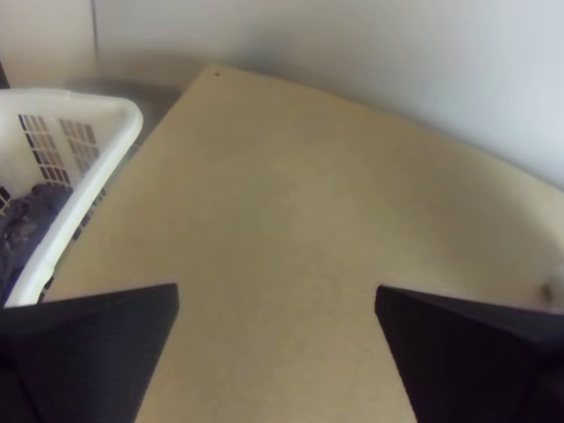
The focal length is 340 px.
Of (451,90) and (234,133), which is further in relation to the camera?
(451,90)

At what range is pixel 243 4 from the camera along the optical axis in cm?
51.3

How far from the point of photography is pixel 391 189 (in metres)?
0.391

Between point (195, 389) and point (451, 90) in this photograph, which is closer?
point (195, 389)

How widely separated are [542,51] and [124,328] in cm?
65.1

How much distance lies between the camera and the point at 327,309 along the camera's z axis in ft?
0.968

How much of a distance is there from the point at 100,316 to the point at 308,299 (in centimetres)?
24.9

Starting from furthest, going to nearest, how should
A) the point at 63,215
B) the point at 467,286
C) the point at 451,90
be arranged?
the point at 451,90
the point at 467,286
the point at 63,215

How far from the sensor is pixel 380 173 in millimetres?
403

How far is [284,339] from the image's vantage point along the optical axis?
274 mm

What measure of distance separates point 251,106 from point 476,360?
0.431 meters

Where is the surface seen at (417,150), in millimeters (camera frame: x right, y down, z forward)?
(191, -85, 441)

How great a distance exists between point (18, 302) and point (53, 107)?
32.1 centimetres

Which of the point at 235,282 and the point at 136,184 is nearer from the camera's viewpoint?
the point at 235,282

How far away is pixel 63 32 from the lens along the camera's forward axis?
65.5 cm

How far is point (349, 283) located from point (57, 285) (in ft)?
0.921

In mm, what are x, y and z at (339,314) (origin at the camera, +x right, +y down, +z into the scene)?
(52, 93, 293)

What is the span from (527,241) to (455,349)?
436mm

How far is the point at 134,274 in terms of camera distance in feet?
0.938

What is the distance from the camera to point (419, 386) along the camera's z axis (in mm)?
74

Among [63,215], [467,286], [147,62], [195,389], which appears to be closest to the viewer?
[195,389]

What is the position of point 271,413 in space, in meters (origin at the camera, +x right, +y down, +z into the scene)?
(-0.008, 0.162, 0.235)

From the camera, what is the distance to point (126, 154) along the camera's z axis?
1.225 feet
